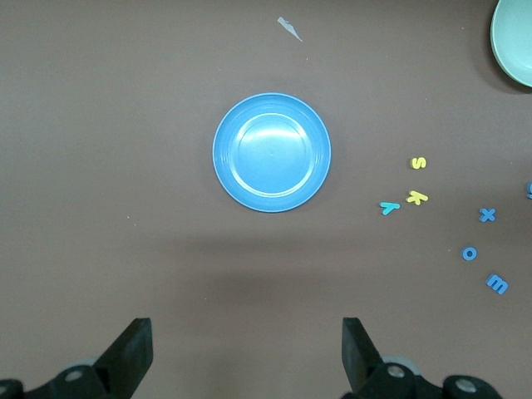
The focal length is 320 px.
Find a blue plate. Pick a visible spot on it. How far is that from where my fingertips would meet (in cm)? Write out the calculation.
Where the fingertips would meet: at (248, 324), depth ≈ 16.4 cm
Blue plate: at (272, 145), depth ≈ 55.2 cm
Ahead = object depth − fingertip depth = 55.2 − 16.4 = 38.8 cm
Right of the fingertips ≈ 1.7 cm
Down from the fingertips ≈ -16.2 cm
Total distance = √(ahead² + right² + down²) = √(38.8² + 1.7² + (-16.2)²) = 42.1 cm
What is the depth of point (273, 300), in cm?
59.2
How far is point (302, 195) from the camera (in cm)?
55.3
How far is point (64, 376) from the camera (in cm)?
10.2
